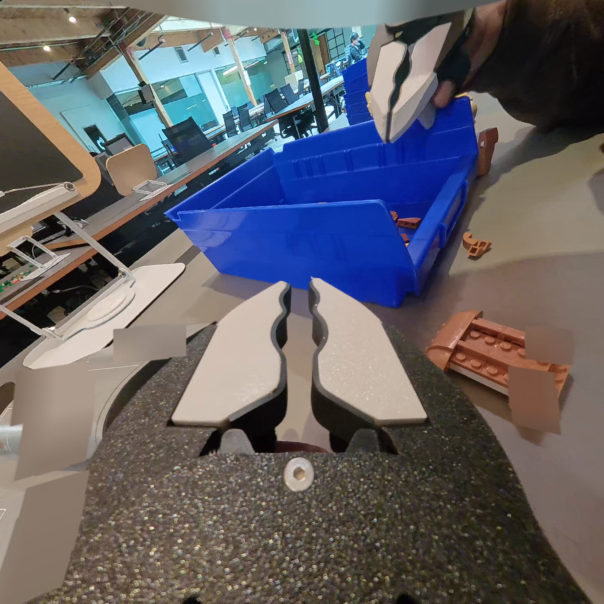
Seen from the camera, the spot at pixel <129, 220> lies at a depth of 151.0 cm.
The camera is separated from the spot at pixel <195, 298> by 34.5 cm.
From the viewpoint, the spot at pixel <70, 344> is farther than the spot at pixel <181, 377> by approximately 28.0 cm.
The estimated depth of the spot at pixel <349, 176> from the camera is 36.1 cm.
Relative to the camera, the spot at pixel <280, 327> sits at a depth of 9.9 cm.
